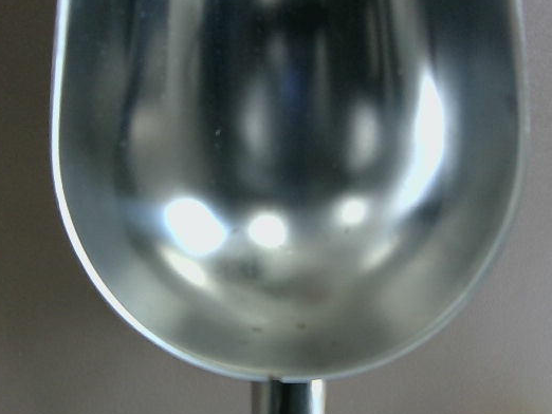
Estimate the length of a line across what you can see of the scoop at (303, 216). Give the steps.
Actual size ≈ 13.2 cm
Edges: (62, 216), (511, 216)
Size in pixels = 511 − 62 = 449 px
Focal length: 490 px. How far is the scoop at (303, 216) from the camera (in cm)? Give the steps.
Depth = focal length × actual size / size in pixels = 490 × 13.2 / 449 = 14.4 cm
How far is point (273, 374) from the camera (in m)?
0.11
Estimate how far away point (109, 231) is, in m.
0.12
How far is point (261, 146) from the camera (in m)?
0.13
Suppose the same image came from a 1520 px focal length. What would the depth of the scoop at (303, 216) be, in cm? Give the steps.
Depth = focal length × actual size / size in pixels = 1520 × 13.2 / 449 = 44.7 cm
